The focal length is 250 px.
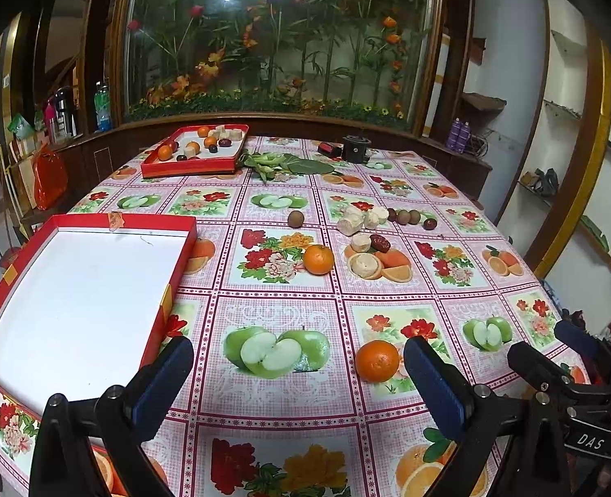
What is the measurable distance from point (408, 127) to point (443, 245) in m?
1.296

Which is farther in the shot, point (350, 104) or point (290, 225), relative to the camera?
point (350, 104)

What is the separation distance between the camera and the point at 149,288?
0.213 metres

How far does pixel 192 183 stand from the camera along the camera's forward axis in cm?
41.5

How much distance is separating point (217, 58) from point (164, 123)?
44.7cm

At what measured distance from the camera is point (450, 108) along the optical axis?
1255 mm

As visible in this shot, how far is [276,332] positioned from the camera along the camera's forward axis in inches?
8.10

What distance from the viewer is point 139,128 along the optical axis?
3.443ft

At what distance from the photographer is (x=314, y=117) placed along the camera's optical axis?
1.233m

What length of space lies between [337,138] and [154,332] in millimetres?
1337

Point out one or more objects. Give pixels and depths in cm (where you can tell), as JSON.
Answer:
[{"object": "empty red tray", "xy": [172, 290], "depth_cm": 20.1}, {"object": "counter", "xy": [286, 306], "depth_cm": 22.9}, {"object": "large glass case", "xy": [278, 49]}]

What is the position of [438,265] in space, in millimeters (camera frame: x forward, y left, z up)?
(311, -183, -21)

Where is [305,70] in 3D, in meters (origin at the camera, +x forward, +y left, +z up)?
(1.138, -0.007, 0.979)

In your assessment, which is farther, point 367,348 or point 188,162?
point 188,162

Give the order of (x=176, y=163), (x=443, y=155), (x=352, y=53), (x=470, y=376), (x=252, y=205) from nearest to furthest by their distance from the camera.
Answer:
1. (x=470, y=376)
2. (x=252, y=205)
3. (x=176, y=163)
4. (x=352, y=53)
5. (x=443, y=155)

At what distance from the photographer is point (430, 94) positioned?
3.882ft

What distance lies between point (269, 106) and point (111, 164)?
98.2 cm

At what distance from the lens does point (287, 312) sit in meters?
0.223
